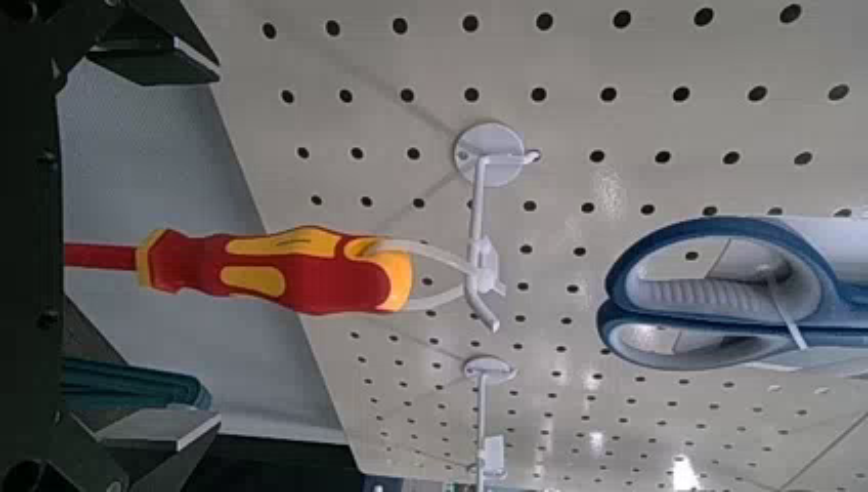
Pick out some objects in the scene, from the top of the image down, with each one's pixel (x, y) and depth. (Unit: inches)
1. white pegboard: [643, 115], 7.5 in
2. white pegboard hook: [490, 154], 8.2 in
3. white zip tie: [383, 247], 5.8 in
4. white zip tie: [772, 285], 5.3 in
5. blue handled scissors: [709, 324], 5.5 in

